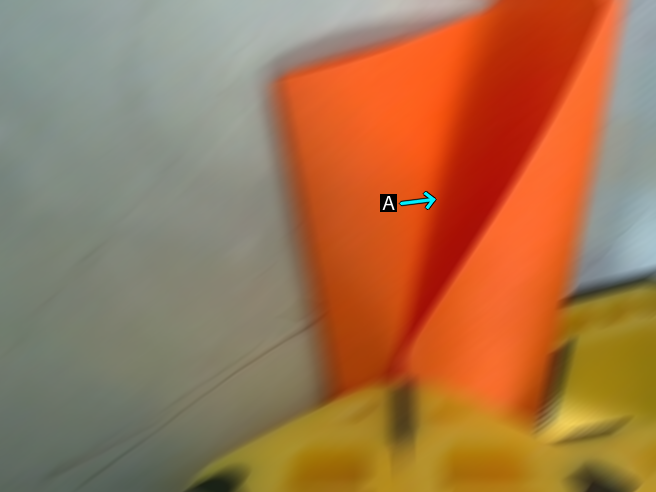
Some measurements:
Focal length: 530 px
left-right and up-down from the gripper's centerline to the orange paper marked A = right: 0.2 inches / up: 1.4 inches
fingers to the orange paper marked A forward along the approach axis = 0.5 inches
